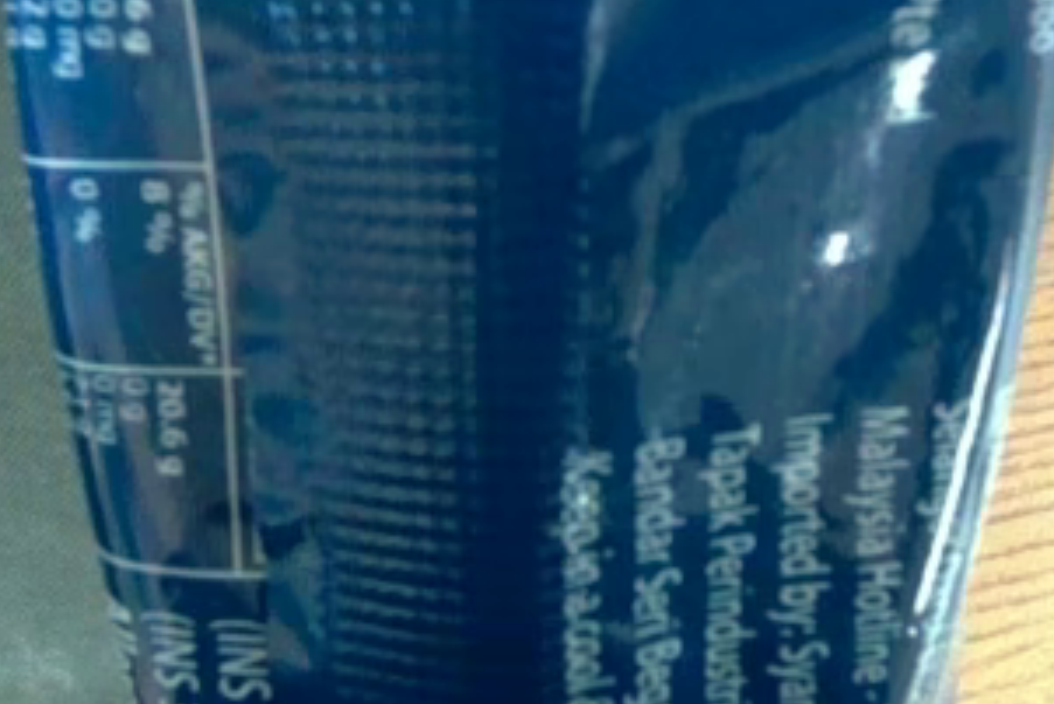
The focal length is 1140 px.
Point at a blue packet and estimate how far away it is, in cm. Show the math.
Location: (537, 29)
Edges: (57, 357), (1013, 357)
Size in pixels = 1013 − 57 = 956 px
Physical size ≈ 4.7 cm
Depth = focal length × physical size / size in pixels = 1140 × 4.7 / 956 = 5.6 cm
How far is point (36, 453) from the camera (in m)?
0.160
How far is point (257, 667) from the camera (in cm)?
5.6
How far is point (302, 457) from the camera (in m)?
0.054
